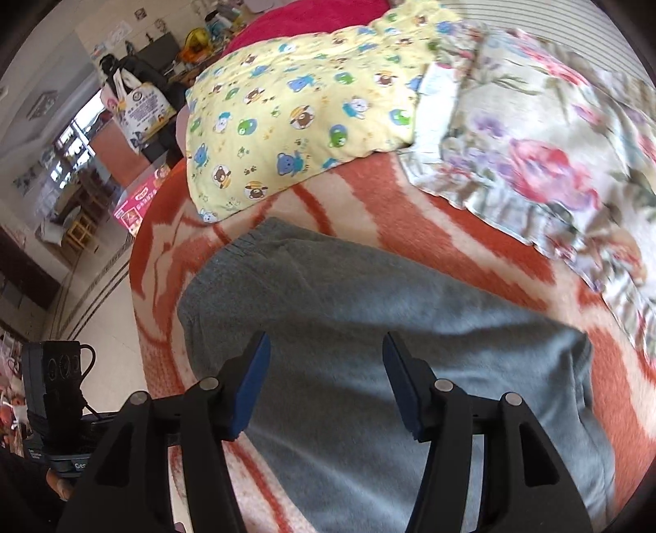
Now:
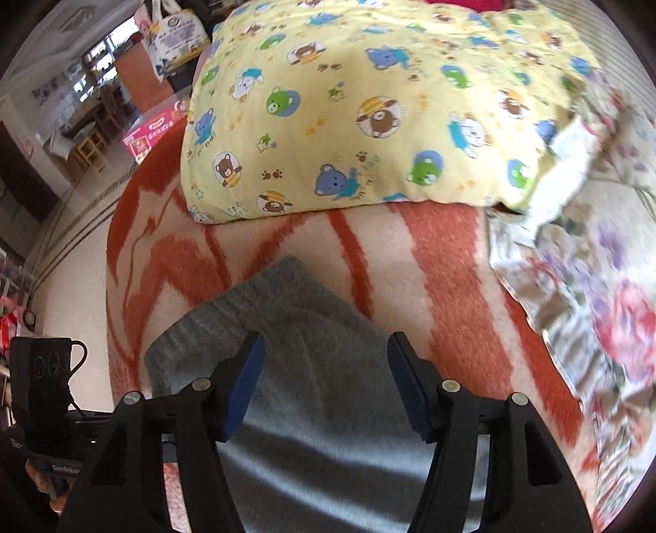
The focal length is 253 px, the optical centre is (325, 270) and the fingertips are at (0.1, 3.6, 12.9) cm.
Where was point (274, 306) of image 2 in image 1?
[266, 242]
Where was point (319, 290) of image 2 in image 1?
[295, 228]
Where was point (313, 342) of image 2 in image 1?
[294, 252]
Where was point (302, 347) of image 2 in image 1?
[288, 257]
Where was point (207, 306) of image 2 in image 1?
[221, 253]
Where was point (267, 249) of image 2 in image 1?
[257, 221]
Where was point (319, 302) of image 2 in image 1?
[296, 234]
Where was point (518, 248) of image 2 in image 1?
[428, 166]
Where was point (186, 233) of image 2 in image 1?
[198, 234]
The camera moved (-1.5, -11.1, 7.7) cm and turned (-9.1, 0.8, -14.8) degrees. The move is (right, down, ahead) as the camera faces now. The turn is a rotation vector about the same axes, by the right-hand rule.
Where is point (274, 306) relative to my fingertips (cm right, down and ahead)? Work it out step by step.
In image 1: (266, 242)
Lens distortion: small
Corrected for the turn = (266, 242) rotated by (9.1, -0.8, 14.8) degrees = (275, 185)
Disparity in y = 185 − 306 = -121 px
Pixels from centre = 185 − 270 = -85 px
Depth = (focal length × move down − pixels from centre × move ahead) ÷ disparity = (253 × (-11.1) − (-85) × 7.7) ÷ (-121) = (-2808.3 − (-654.5)) ÷ (-121) = -2153.8 ÷ (-121) = 17.8 cm
Right of the camera = (x − centre x) × depth ÷ focal length = (274 − 325) × 17.8 ÷ 253 = -3.6 cm
Down from the camera = (y − centre y) × depth ÷ focal length = (306 − 270) × 17.8 ÷ 253 = 2.5 cm
Offset = (right, down, depth) − fingertips = (-3.6, 2.5, 17.8) − (0.1, 3.6, 12.9) = (-3.7, -1.1, 4.9) cm
Would closing now pinch that exact spot? no
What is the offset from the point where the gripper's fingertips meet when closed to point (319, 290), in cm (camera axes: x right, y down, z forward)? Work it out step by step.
In image 1: (295, 228)
Lens distortion: small
Corrected for the turn = (295, 228) rotated by (9.1, -0.8, 14.8) degrees = (308, 178)
Disparity in y = 178 − 290 = -112 px
Pixels from centre = 178 − 270 = -92 px
Depth = (focal length × move down − pixels from centre × move ahead) ÷ disparity = (253 × (-11.1) − (-92) × 7.7) ÷ (-112) = (-2808.3 − (-708.4)) ÷ (-112) = -2099.9 ÷ (-112) = 18.7 cm
Right of the camera = (x − centre x) × depth ÷ focal length = (319 − 325) × 18.7 ÷ 253 = -0.4 cm
Down from the camera = (y − centre y) × depth ÷ focal length = (290 − 270) × 18.7 ÷ 253 = 1.5 cm
Offset = (right, down, depth) − fingertips = (-0.4, 1.5, 18.7) − (0.1, 3.6, 12.9) = (-0.5, -2.1, 5.8) cm
Would closing now pinch that exact spot? no
